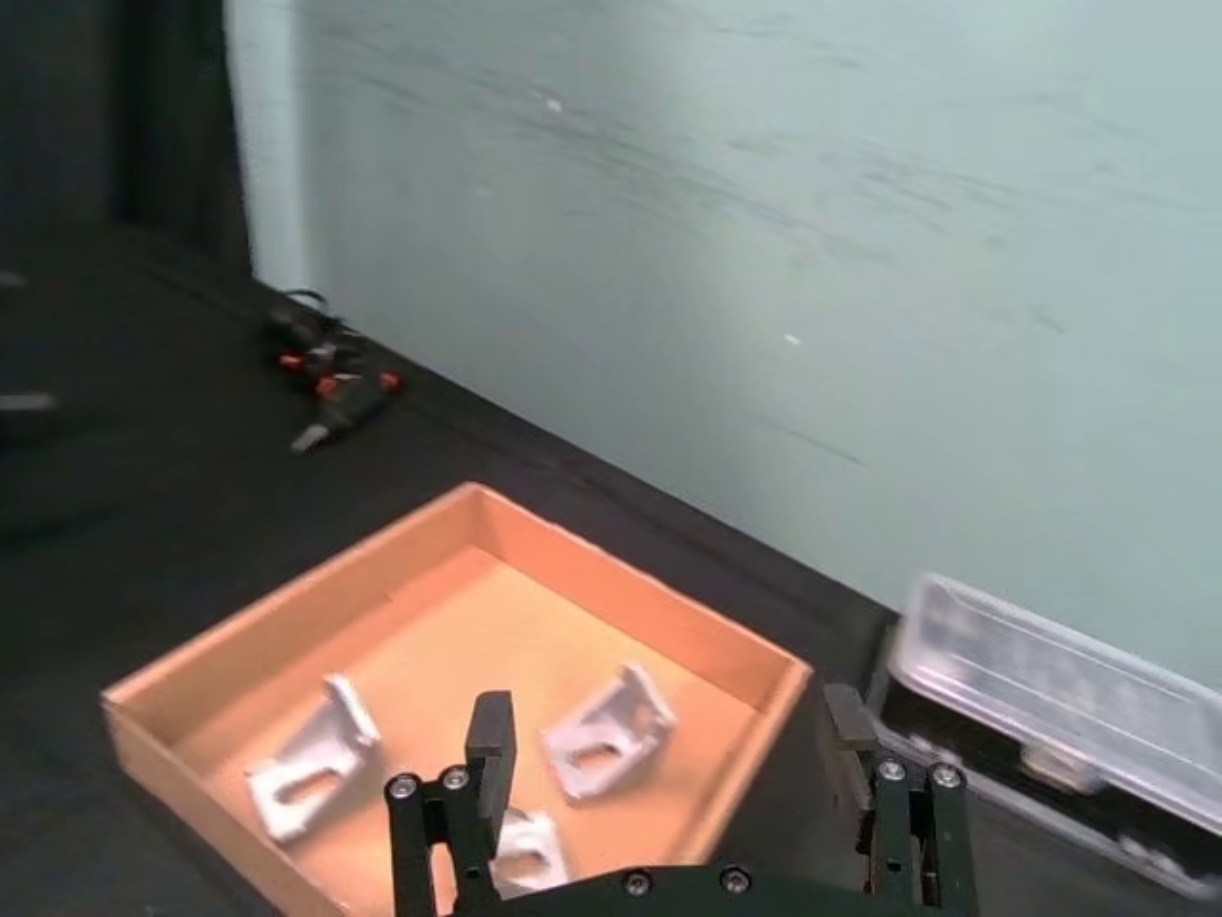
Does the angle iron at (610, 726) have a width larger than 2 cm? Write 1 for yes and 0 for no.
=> 1
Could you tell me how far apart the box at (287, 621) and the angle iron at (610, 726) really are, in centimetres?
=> 14.7 cm
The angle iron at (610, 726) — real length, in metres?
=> 0.055 m
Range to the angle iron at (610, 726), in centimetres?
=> 32.7 cm
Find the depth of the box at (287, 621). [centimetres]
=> 32.3 cm
